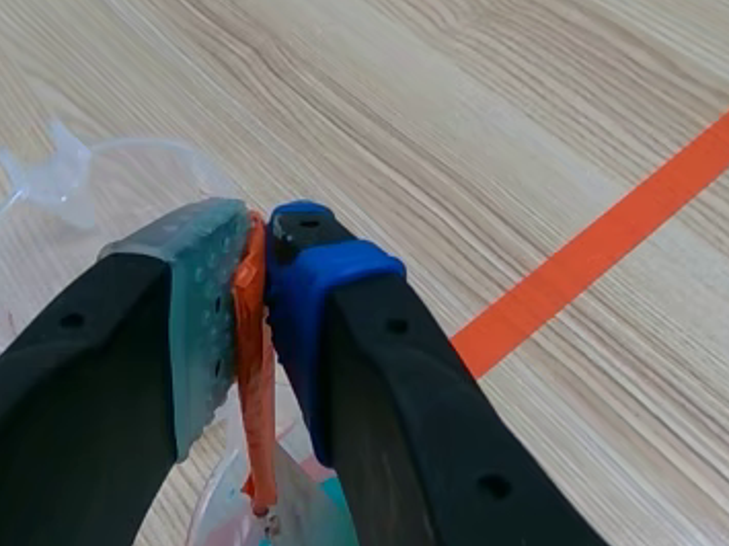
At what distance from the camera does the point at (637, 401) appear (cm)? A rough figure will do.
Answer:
about 31 centimeters
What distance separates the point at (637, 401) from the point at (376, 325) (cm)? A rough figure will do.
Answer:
about 24 centimeters
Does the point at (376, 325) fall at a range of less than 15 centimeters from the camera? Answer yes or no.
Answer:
yes
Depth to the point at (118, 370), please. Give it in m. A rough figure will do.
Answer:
about 0.09 meters
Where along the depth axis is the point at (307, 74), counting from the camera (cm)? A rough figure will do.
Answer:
about 42 centimeters
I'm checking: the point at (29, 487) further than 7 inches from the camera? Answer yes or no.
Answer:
no
